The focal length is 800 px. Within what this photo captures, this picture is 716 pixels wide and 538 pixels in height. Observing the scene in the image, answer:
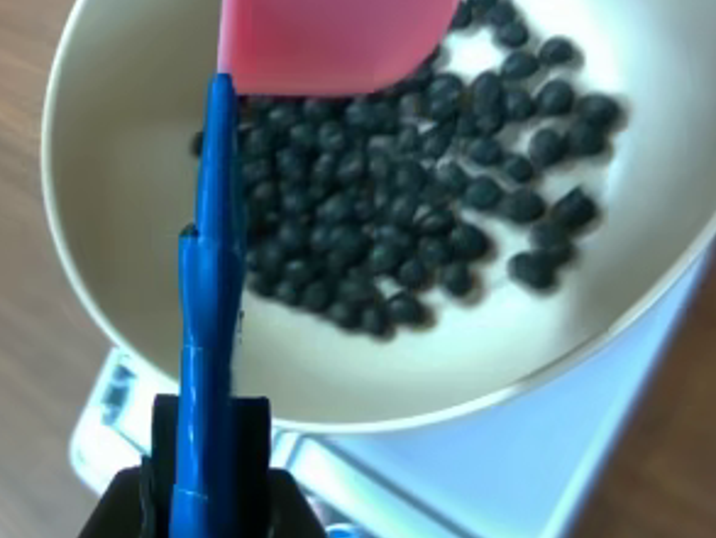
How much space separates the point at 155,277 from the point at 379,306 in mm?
62

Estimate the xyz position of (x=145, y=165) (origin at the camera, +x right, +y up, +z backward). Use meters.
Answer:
(-0.064, 0.031, -0.230)

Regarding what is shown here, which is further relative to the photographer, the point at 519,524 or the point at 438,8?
the point at 519,524

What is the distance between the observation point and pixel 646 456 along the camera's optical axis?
9.31 inches

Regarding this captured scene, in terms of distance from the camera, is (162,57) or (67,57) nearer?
(67,57)

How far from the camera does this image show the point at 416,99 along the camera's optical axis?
233 millimetres

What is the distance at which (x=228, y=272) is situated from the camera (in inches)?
3.42

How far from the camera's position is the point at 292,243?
8.92 inches

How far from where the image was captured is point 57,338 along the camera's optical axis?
1.024 ft

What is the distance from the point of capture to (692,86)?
7.60 inches

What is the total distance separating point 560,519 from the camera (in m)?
0.219

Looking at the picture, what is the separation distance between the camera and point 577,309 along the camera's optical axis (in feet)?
0.655

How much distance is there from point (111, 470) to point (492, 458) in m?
0.130

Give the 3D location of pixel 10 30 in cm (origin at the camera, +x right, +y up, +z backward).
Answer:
(-17.3, 11.9, -36.6)

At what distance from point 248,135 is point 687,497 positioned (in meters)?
0.155

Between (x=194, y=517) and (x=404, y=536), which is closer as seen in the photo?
(x=194, y=517)

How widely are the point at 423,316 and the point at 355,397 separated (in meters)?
0.044

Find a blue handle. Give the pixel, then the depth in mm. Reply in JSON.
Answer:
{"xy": [211, 270], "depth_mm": 86}
